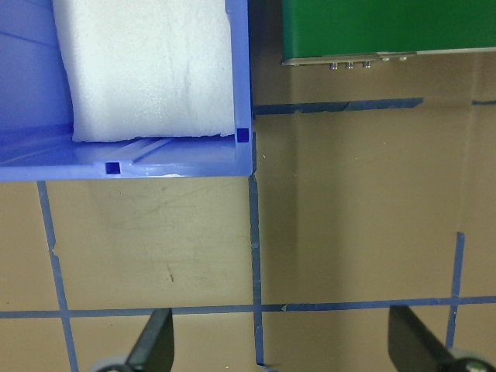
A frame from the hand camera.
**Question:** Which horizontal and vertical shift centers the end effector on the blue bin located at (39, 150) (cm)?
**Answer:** Left 19.8cm; up 7.2cm.

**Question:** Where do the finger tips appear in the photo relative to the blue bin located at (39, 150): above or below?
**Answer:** Below.

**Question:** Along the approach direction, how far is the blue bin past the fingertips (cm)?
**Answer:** Roughly 16.1cm.

